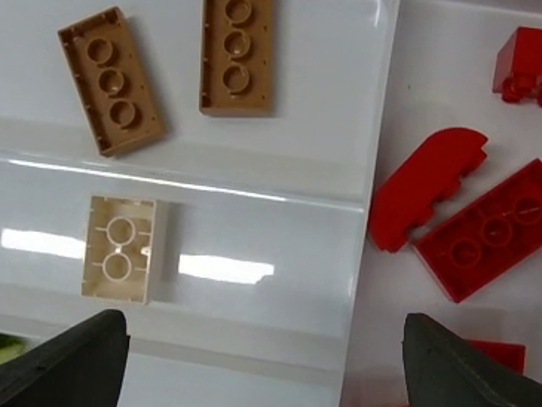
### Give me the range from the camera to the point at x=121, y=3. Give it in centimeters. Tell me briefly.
29.5 centimeters.

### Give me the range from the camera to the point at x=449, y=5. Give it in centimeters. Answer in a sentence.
That's 27.7 centimeters.

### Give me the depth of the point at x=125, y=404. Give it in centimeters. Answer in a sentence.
It's roughly 27.5 centimeters from the lens.

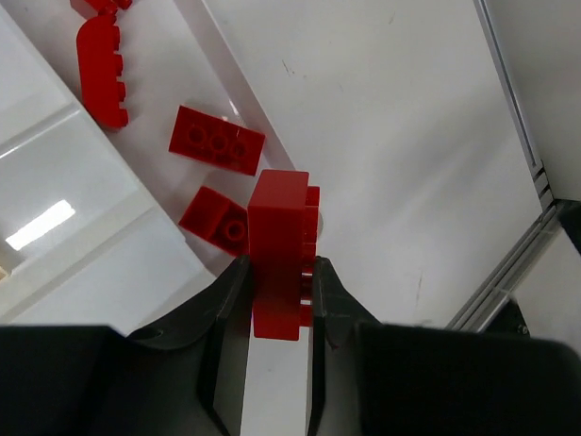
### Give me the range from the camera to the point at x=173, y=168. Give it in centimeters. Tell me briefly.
26.7 centimeters.

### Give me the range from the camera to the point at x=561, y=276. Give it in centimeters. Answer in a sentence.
That's 52.1 centimeters.

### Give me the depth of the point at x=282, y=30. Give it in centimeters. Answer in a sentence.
It's roughly 29.6 centimeters from the lens.

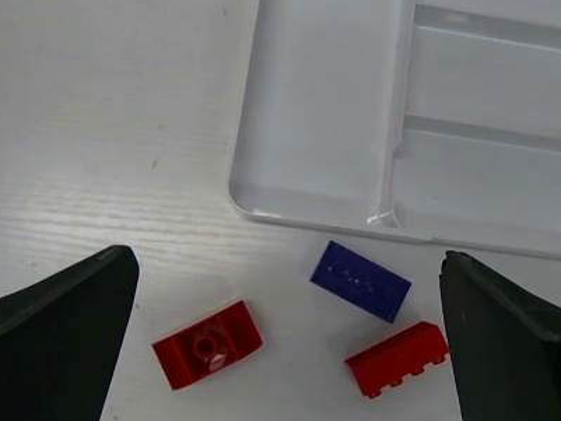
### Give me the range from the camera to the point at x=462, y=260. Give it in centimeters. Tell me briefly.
13.0 centimeters.

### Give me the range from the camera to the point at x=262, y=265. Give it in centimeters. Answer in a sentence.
That's 38.1 centimeters.

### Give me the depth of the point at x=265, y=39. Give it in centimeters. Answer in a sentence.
It's roughly 39.6 centimeters from the lens.

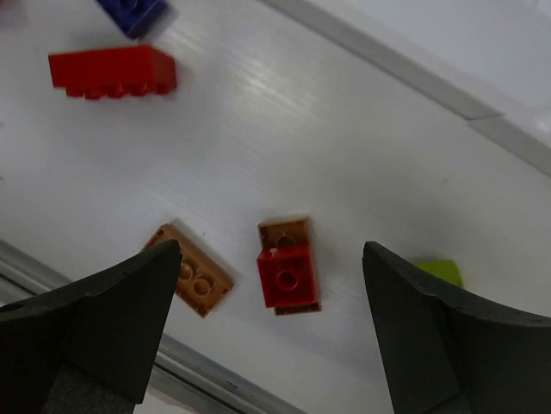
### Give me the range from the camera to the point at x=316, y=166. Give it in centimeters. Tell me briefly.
21.6 centimeters.

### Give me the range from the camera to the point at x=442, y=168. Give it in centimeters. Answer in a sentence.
That's 20.6 centimeters.

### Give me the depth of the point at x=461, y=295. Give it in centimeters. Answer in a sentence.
It's roughly 8.6 centimeters from the lens.

